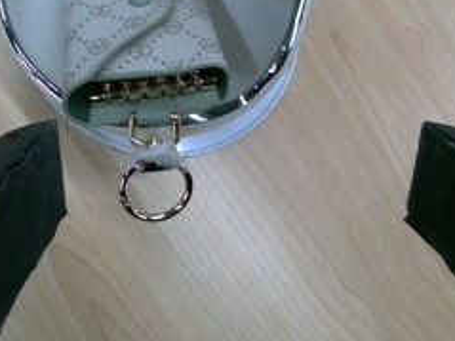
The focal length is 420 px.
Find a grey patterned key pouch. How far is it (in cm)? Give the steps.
Location: (145, 61)
Opposite edges: (67, 29), (213, 33)
Apparent span = √((213 − 67)² + (33 − 29)²) = 146 px
Real span ≈ 5.8 cm
Depth = focal length × real span ÷ apparent span = 420 × 5.8 ÷ 146 = 16.7 cm
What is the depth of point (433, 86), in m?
0.300
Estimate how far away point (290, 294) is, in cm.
25.2
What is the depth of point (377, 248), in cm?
27.0
